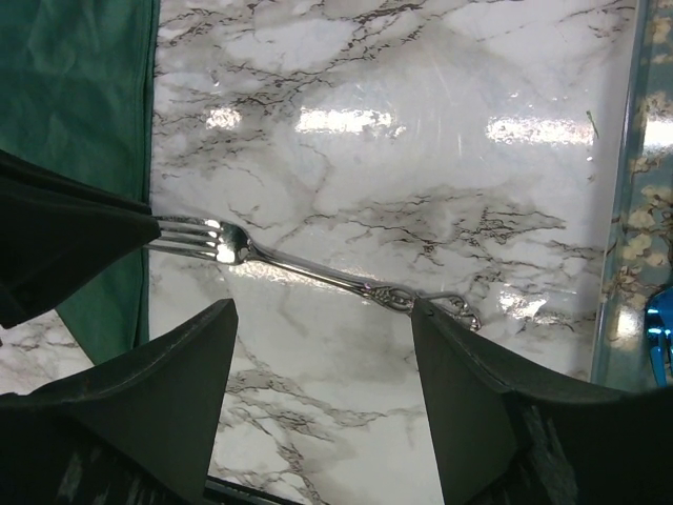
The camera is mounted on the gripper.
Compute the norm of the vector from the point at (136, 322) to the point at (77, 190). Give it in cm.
About 11cm
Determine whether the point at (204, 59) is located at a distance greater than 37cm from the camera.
No
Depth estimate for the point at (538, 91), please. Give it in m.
About 0.19m
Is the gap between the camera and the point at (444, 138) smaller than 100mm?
No
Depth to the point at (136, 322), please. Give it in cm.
About 29cm
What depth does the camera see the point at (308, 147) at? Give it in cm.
About 23cm
